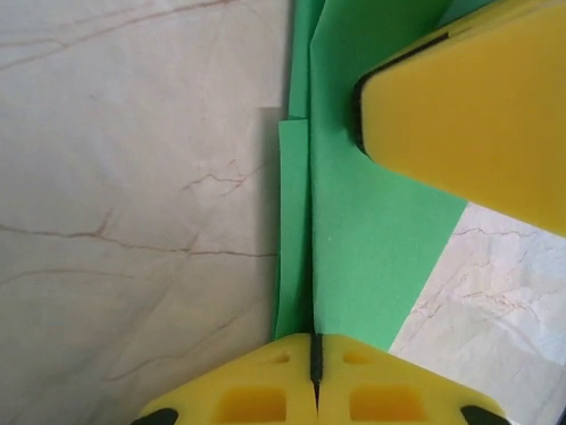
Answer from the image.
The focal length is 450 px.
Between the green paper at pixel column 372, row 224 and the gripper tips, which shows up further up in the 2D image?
the green paper at pixel column 372, row 224
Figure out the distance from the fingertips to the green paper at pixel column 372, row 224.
3.1 cm
